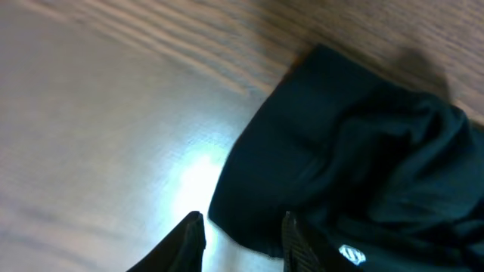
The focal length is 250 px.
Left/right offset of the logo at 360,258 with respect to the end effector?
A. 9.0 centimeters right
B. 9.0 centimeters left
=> A.
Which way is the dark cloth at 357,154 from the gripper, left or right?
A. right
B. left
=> A.
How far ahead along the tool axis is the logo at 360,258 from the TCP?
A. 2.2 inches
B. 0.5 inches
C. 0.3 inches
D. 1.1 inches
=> A.
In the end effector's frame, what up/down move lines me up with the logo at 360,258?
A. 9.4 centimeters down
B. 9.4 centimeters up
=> A.
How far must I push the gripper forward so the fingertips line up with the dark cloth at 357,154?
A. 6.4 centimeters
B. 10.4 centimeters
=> B.
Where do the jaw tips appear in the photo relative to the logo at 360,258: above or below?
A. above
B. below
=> A.
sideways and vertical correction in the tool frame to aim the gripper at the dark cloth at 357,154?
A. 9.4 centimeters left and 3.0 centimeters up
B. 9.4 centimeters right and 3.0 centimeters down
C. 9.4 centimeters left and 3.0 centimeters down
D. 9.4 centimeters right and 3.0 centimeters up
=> B.
